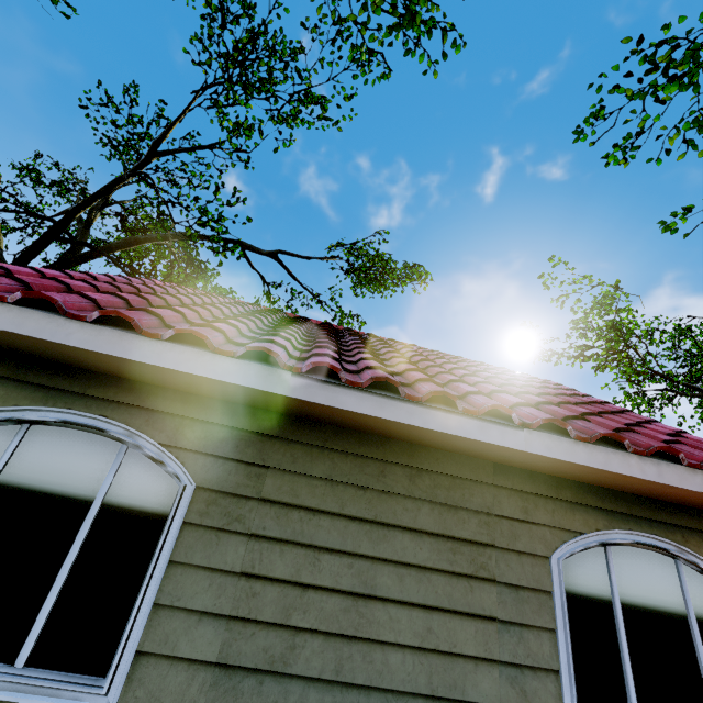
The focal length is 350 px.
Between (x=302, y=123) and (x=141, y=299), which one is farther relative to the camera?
(x=302, y=123)

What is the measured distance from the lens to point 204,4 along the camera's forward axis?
352 inches

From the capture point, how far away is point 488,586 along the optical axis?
2.82 metres

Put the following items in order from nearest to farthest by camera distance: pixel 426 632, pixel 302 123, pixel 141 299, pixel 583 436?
pixel 426 632
pixel 583 436
pixel 141 299
pixel 302 123

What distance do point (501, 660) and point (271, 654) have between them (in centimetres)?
169

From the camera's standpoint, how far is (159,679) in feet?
7.21

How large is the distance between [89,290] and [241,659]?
11.9ft

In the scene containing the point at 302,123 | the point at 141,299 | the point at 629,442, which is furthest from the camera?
the point at 302,123

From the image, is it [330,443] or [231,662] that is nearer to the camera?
[231,662]

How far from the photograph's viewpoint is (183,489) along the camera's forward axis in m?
2.68

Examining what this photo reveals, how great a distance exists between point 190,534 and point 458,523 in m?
2.13

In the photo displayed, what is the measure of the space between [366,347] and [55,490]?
327cm

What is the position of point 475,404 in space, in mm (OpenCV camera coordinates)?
(1080, 466, 3072)

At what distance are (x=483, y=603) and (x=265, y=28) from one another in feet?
44.6

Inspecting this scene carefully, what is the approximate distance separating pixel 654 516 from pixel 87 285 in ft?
20.4

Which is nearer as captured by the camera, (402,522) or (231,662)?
(231,662)

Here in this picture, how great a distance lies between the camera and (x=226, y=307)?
205 inches

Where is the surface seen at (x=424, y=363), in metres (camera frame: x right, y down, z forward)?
(1.01, 0.16, 4.86)

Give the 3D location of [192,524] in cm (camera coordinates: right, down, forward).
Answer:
(-118, 128, 261)

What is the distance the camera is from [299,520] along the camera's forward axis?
2758 mm

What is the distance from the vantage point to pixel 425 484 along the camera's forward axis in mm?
3080

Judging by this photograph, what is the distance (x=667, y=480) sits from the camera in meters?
3.04

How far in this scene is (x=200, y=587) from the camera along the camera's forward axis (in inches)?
96.2
